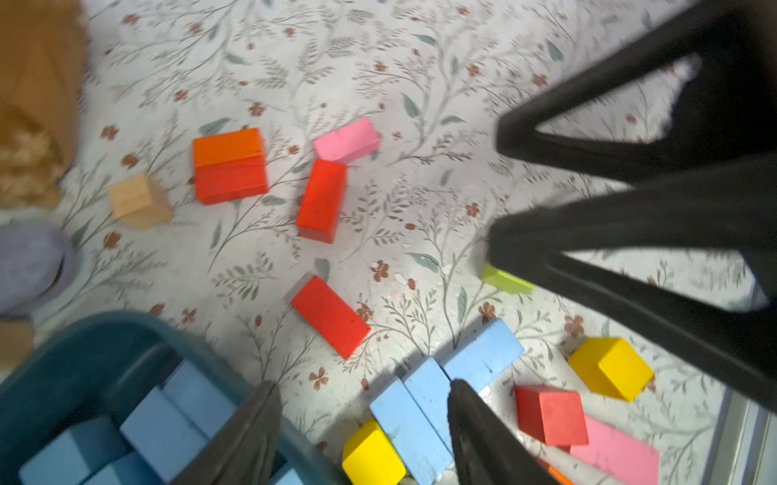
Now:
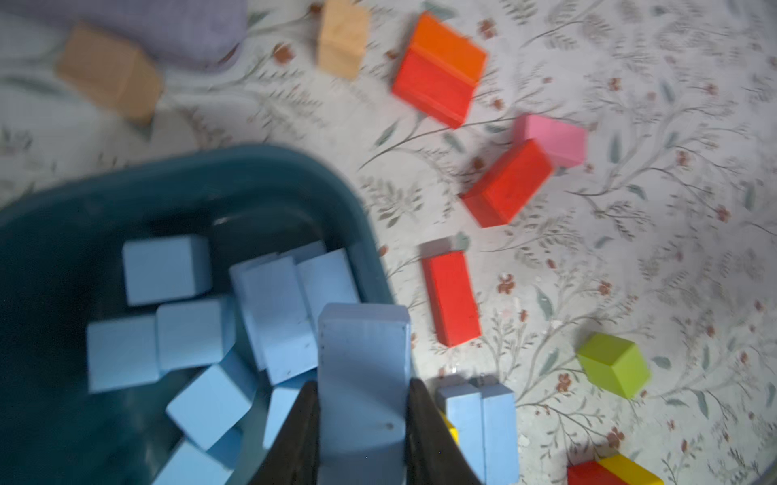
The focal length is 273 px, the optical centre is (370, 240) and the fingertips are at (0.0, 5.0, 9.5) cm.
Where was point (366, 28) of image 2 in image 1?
[153, 183]
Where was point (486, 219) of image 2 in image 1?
[325, 237]
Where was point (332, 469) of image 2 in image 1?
out of view
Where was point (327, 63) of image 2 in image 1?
[142, 223]
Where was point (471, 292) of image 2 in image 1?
[345, 302]
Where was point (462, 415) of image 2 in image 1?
[395, 409]
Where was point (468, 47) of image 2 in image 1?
[240, 136]
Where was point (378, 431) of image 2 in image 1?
out of view
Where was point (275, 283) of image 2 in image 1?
[153, 417]
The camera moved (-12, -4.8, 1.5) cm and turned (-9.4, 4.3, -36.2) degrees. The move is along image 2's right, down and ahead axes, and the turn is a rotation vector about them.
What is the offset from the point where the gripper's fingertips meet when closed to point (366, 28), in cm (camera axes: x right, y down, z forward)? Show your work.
Same point in image 1: (153, 183)
Lens distortion: small
With the camera's turn undone = (153, 183) rotated by (9.4, -4.3, 36.2) degrees = (200, -14)
Disparity in x = 200 - 366 = -166 px
Pixels from centre = 200 - 370 = -170 px
Depth = (focal length × move right - pixels from centre × move ahead) / disparity = (273 × (-12) - (-170) × 1.5) / (-166) = (-3276 - (-255)) / (-166) = -3021 / (-166) = 18.2 cm
Right of the camera ≈ -0.2 cm
Down from the camera ≈ -13.3 cm
From the fingertips = (right, down, depth) - fingertips = (-0.2, -13.3, 18.2) - (0.0, 5.0, 9.5) = (-0.2, -18.3, 8.7) cm
Between the fingers? no
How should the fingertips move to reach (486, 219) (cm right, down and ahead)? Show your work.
Same point in image 1: (325, 237)
Lens distortion: small
With the camera's turn undone = (325, 237) rotated by (9.4, -4.3, 36.2) degrees = (329, 161)
Disparity in x = 329 - 486 = -157 px
Pixels from centre = 329 - 370 = -41 px
Depth = (focal length × move right - pixels from centre × move ahead) / disparity = (273 × (-12) - (-41) × 1.5) / (-157) = (-3276 - (-61.5)) / (-157) = -3214.5 / (-157) = 20.5 cm
Right of the camera ≈ 8.8 cm
Down from the camera ≈ -1.4 cm
From the fingertips = (right, down, depth) - fingertips = (8.8, -1.4, 20.5) - (0.0, 5.0, 9.5) = (8.8, -6.4, 11.0) cm
Between the fingers? no
